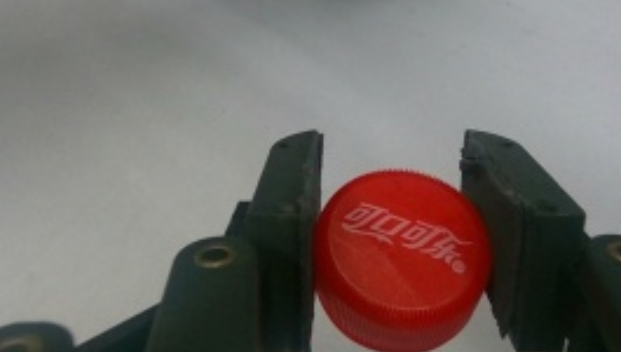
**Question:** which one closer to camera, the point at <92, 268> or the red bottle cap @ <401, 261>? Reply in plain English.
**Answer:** It looks like the red bottle cap @ <401, 261> is nearer.

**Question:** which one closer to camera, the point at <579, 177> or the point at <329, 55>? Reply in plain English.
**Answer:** It looks like the point at <579, 177> is nearer.

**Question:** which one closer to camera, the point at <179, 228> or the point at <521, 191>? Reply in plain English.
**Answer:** It looks like the point at <521, 191> is nearer.

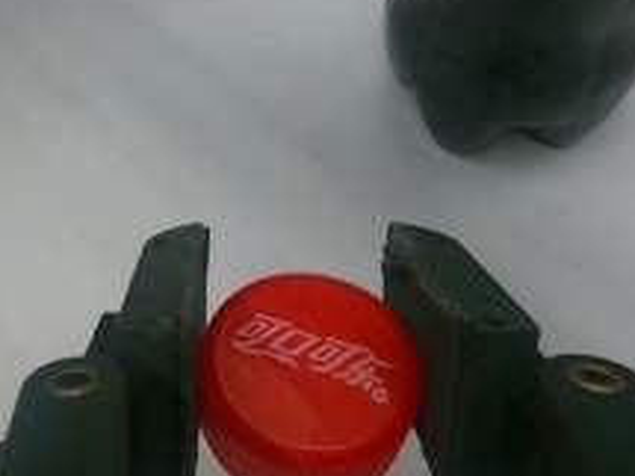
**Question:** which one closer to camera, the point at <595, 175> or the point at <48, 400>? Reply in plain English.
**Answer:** It looks like the point at <48, 400> is nearer.

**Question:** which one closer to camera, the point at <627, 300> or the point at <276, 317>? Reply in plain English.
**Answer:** It looks like the point at <276, 317> is nearer.

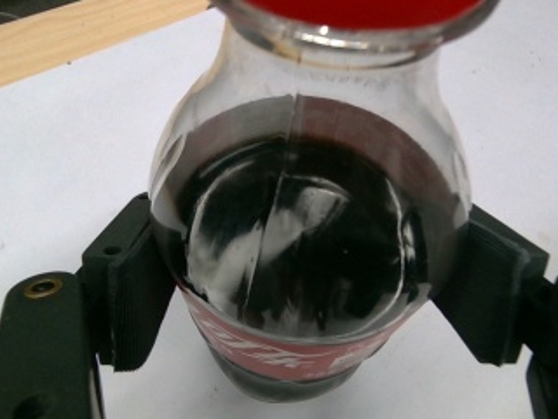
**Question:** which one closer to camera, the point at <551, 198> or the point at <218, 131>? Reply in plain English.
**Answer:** It looks like the point at <218, 131> is nearer.

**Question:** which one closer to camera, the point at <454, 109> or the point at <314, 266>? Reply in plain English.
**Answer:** It looks like the point at <314, 266> is nearer.

